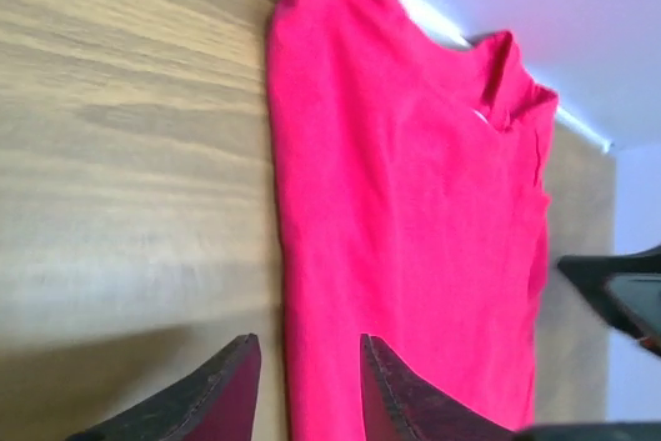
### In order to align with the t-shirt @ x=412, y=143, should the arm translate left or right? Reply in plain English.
From the hand's current position, the t-shirt is to the right.

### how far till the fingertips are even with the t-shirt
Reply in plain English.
Along where the gripper points, the separation between its tips and the t-shirt is 11.8 cm.

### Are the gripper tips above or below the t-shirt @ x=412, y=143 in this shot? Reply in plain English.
The gripper tips appear below the t-shirt @ x=412, y=143 in the shot.

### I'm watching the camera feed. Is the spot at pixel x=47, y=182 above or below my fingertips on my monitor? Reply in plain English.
The spot at pixel x=47, y=182 appears above the fingertips in the picture.

